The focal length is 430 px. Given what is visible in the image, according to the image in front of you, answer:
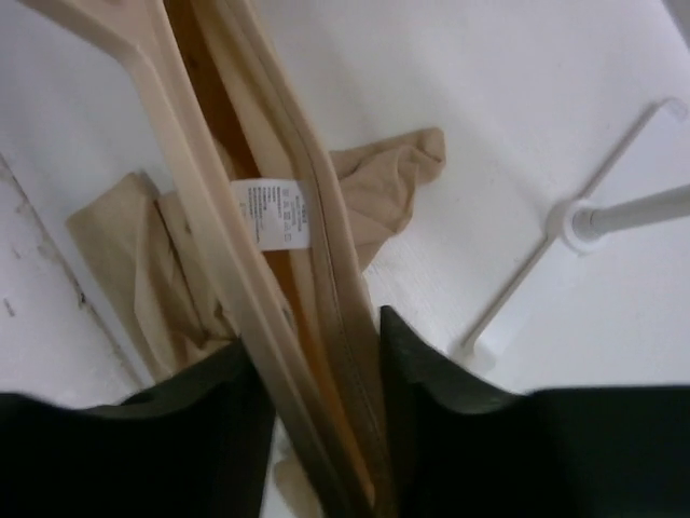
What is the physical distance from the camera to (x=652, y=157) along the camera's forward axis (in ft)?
1.495

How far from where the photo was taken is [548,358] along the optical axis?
1.443 ft

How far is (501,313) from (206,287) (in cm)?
27.9

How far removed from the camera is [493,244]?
0.438m

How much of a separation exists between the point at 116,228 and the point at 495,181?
14.44 inches

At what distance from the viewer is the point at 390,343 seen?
0.110m

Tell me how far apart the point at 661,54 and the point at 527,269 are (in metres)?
0.311

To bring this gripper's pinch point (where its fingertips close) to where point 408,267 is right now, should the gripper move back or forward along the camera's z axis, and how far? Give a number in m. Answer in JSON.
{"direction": "forward", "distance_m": 0.273}

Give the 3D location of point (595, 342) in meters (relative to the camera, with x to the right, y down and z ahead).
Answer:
(0.265, 0.086, 0.450)

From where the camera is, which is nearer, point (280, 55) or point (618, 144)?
point (280, 55)

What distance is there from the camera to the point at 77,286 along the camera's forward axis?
0.370 meters

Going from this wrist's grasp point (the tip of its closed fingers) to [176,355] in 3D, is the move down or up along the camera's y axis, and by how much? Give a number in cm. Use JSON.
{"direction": "down", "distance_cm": 5.8}

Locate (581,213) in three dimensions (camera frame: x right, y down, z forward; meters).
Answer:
(0.233, -0.048, 0.419)

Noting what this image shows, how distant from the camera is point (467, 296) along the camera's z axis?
43.0cm

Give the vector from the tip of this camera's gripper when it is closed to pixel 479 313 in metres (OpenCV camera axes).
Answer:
(0.139, 0.033, 0.281)

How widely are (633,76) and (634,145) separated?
0.092 metres

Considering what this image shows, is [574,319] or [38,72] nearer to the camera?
[38,72]

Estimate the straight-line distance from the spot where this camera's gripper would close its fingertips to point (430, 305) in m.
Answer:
0.289

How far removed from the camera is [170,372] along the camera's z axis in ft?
1.155

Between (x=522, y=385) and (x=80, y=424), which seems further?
(x=522, y=385)

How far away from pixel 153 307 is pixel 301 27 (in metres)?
0.302

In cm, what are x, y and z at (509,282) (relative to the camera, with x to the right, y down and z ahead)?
(16.7, 2.1, 43.8)

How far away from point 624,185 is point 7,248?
23.55 inches

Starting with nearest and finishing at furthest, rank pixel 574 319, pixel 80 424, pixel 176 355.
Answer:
pixel 80 424, pixel 176 355, pixel 574 319

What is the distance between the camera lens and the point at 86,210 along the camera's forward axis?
1.218ft

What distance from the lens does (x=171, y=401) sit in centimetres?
7.2

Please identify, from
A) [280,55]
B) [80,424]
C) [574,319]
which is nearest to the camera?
[80,424]
